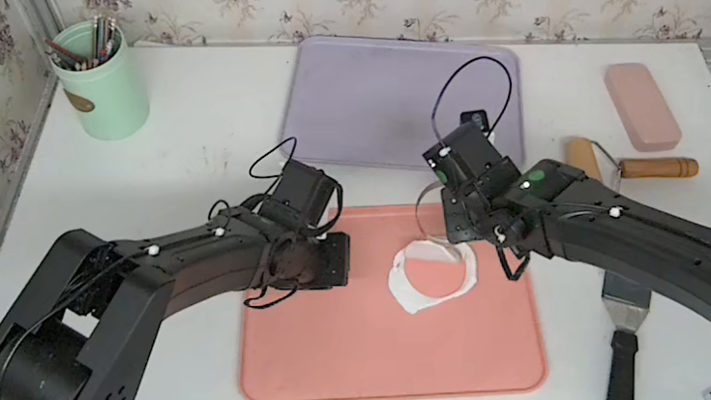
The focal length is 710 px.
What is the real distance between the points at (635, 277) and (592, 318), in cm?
38.2
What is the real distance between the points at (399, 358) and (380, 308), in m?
0.069
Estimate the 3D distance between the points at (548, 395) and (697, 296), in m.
0.403
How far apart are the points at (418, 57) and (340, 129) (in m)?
0.209
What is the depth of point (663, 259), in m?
0.532
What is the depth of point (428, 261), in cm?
91.7
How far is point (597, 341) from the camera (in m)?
0.900
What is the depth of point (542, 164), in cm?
67.0
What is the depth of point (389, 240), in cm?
98.3
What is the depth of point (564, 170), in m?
0.643
